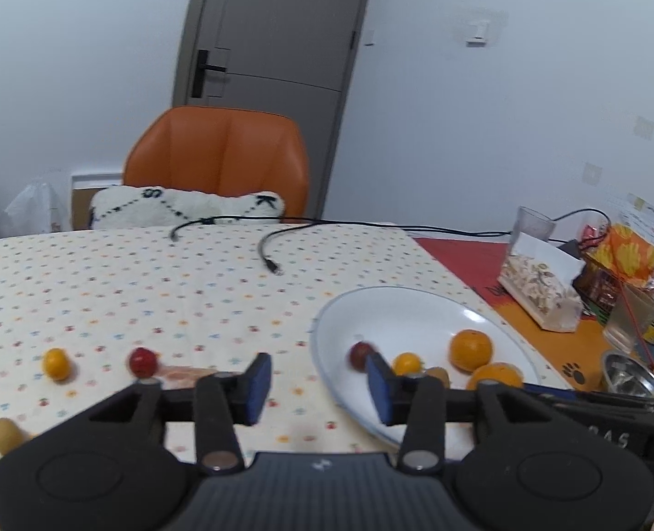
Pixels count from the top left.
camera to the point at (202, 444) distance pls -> 6.3 centimeters
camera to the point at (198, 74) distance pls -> 133.1 centimeters
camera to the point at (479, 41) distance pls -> 89.6 centimeters
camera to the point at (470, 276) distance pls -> 52.6 centimeters
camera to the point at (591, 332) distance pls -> 44.5 centimeters
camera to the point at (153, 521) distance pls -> 3.8 centimeters
